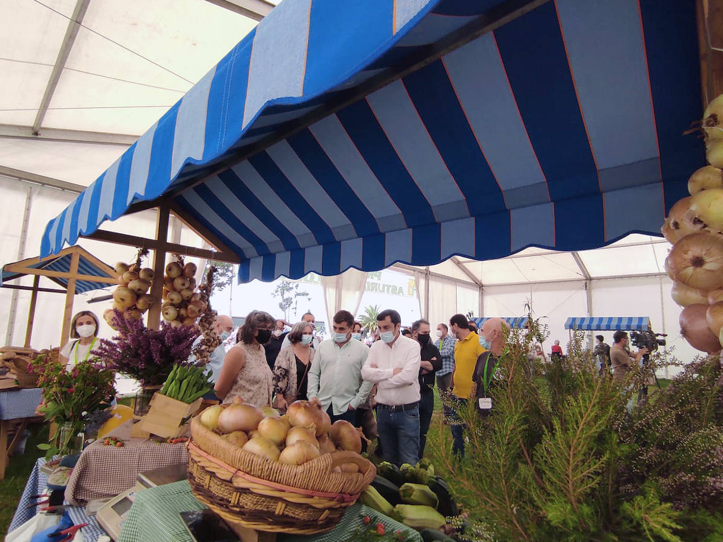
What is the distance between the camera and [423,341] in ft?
17.3

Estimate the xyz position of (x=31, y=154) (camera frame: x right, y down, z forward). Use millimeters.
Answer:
(-5998, -2110, 7201)

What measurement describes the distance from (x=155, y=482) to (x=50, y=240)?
10.7 ft

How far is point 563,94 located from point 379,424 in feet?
9.75

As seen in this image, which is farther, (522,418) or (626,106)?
(626,106)

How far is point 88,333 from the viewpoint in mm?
3969

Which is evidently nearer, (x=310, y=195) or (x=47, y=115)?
(x=310, y=195)

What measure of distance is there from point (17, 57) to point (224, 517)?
6.32 m

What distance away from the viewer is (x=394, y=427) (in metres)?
3.45

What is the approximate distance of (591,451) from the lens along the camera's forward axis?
62cm

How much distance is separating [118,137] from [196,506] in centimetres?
797

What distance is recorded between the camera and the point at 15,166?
757 centimetres

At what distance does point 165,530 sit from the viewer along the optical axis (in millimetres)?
1067

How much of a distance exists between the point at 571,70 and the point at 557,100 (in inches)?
5.6

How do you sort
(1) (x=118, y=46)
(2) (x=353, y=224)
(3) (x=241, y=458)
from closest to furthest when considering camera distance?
(3) (x=241, y=458), (2) (x=353, y=224), (1) (x=118, y=46)

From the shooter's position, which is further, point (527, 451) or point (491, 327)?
point (491, 327)

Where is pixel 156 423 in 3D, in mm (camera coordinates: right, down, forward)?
(-1042, 778, 1942)

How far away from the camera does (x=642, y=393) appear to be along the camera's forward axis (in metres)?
0.71

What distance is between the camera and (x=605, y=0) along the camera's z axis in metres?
1.33

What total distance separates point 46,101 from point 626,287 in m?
23.6

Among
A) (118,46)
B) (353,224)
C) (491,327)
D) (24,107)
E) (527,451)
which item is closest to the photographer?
(527,451)

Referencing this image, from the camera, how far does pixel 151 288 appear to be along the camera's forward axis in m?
3.20

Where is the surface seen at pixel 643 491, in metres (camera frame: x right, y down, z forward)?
(0.46, 0.36, 0.60)
